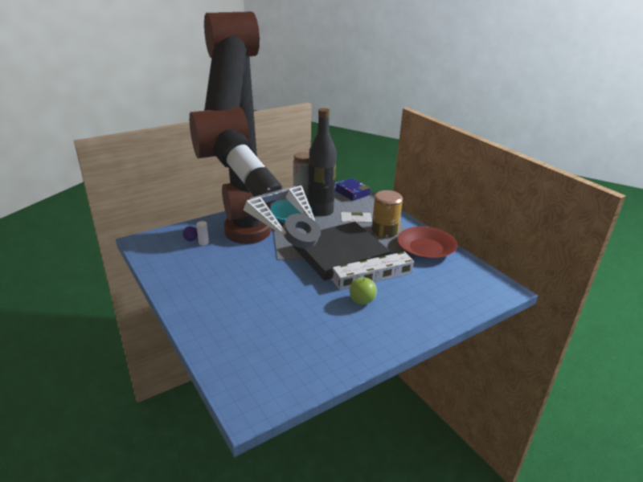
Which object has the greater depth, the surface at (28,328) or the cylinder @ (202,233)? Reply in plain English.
The surface at (28,328), I'd say.
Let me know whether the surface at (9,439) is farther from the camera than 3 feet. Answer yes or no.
yes
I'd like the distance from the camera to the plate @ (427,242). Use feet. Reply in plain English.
The depth is 4.4 feet.
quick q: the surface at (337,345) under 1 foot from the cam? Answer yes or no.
no
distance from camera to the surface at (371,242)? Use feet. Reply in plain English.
Its depth is about 4.2 feet.
